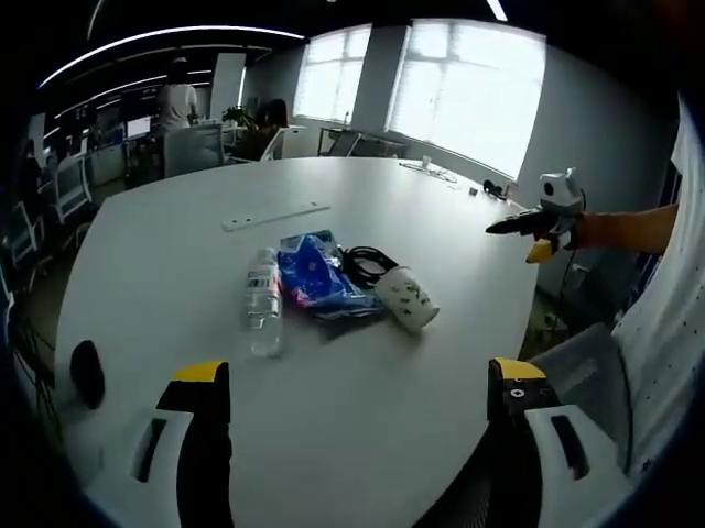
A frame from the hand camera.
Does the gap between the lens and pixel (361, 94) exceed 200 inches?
No.
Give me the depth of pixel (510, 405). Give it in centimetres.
Approx. 6.2 centimetres.
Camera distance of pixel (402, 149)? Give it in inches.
Approx. 99.1 inches.
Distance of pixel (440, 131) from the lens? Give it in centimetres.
Approx. 225.7 centimetres.
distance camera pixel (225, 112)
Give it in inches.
Approx. 101.7 inches.
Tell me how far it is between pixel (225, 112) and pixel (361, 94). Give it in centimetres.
Approx. 210.4 centimetres.
